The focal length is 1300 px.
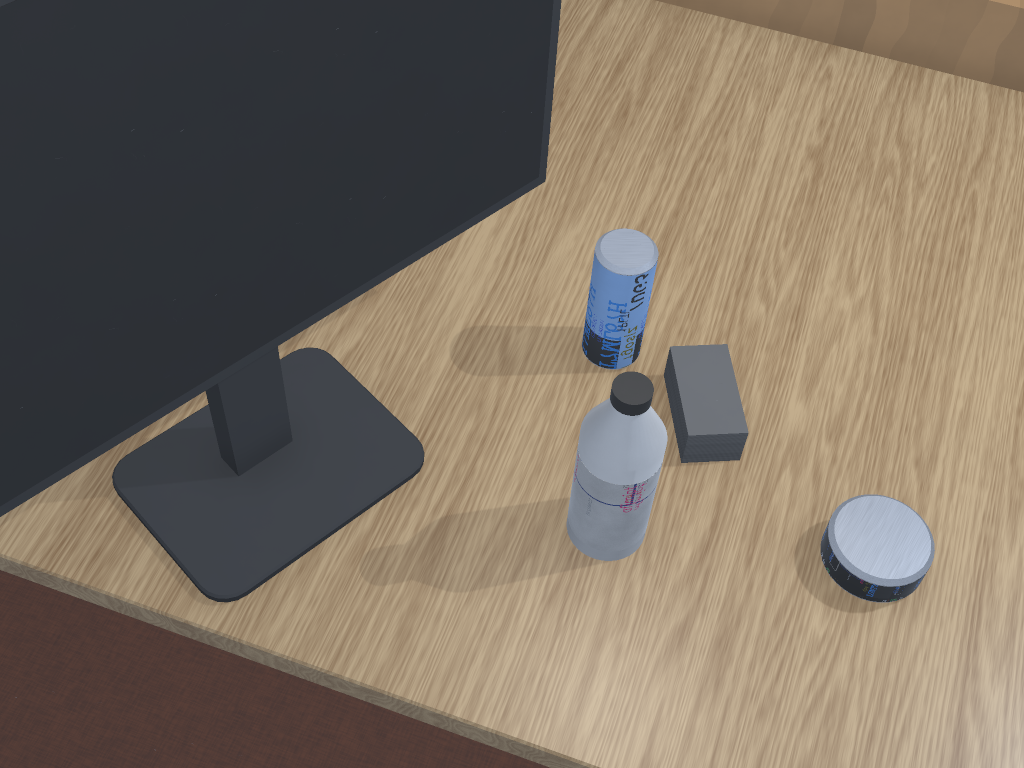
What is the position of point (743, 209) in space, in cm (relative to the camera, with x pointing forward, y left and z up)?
(130.2, -23.3, 17.5)

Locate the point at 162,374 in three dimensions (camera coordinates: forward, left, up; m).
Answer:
(0.902, 0.243, 0.007)

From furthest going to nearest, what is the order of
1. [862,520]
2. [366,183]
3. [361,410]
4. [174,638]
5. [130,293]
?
[174,638] → [361,410] → [862,520] → [366,183] → [130,293]

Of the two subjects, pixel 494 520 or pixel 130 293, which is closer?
pixel 130 293

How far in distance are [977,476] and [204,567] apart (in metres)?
0.65

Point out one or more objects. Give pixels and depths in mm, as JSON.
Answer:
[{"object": "monitor", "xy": [238, 242], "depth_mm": 871}, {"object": "block", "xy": [705, 403], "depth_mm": 1100}]

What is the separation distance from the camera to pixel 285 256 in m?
0.92

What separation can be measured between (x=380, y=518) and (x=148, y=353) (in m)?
0.27

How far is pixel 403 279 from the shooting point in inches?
48.23

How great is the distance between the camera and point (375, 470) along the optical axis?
3.545 ft

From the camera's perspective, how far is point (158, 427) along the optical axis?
1110 millimetres

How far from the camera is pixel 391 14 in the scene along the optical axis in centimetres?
83.6

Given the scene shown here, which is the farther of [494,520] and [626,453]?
[494,520]

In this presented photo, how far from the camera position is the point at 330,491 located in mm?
1066

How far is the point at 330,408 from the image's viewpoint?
111.7 cm

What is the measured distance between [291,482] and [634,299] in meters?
0.32

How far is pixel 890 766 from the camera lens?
95.4cm

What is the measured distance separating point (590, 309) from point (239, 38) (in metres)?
0.45
